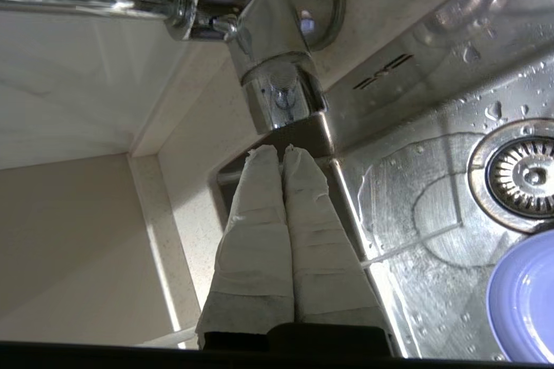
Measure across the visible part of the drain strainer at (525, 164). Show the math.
True size ≈ 11.3 cm
Edge pixels: (525, 120), (525, 231)
Size in the image = 231 − 120 = 111 px
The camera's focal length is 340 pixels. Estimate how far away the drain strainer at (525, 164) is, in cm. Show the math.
Distance from the camera = focal length × true size ÷ size in the image = 340 × 11.3 ÷ 111 = 34.6 cm
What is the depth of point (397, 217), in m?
0.47
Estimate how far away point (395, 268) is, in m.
0.48
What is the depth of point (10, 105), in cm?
34.6
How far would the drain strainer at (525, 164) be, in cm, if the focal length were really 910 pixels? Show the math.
Distance from the camera = focal length × true size ÷ size in the image = 910 × 11.3 ÷ 111 = 92.6 cm
